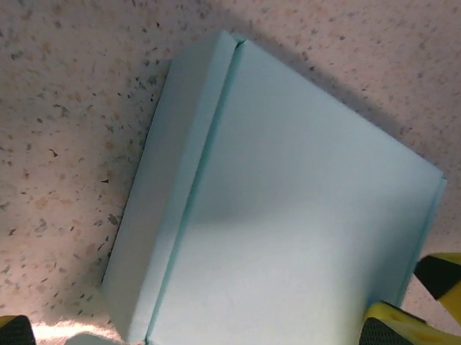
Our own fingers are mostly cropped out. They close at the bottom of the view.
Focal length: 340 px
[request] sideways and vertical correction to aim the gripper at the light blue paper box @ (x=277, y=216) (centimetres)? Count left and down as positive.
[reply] [-3.0, -1.3]
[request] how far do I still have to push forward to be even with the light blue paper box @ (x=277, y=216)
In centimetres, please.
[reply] 4.5
